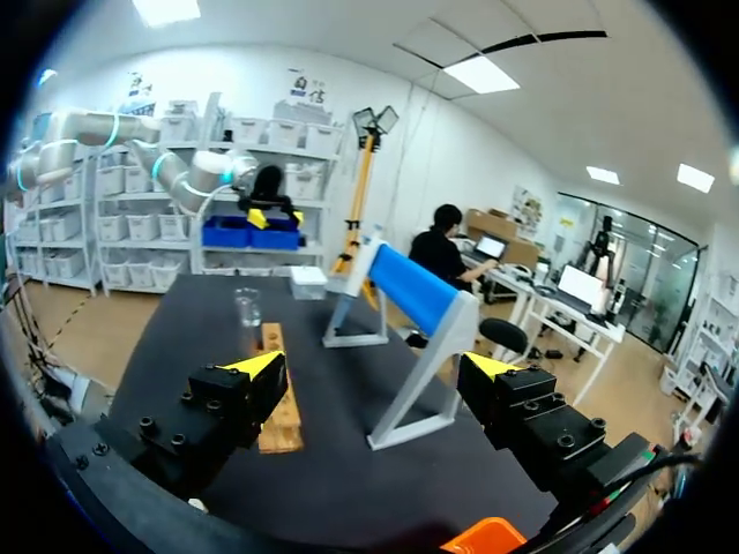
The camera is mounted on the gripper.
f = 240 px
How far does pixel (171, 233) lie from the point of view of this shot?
Close to 1.513 m.

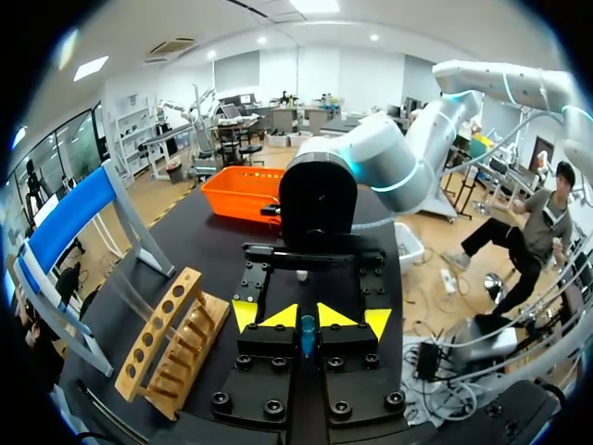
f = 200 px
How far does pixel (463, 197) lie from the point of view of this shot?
Close to 2.329 m.

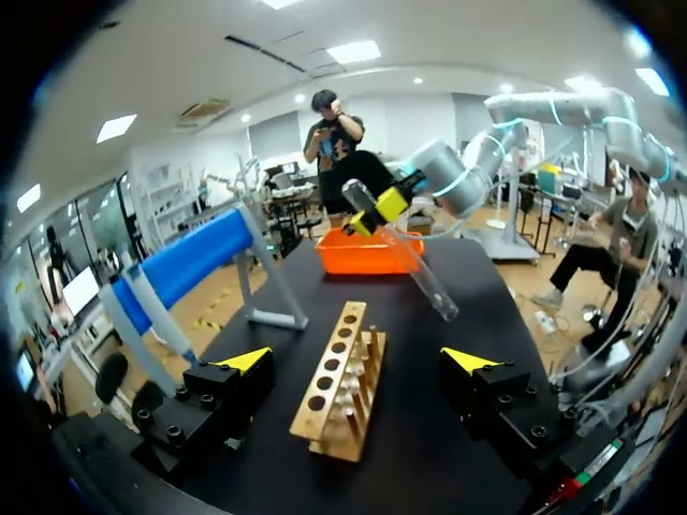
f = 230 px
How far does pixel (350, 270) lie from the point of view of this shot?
Close to 0.642 m.

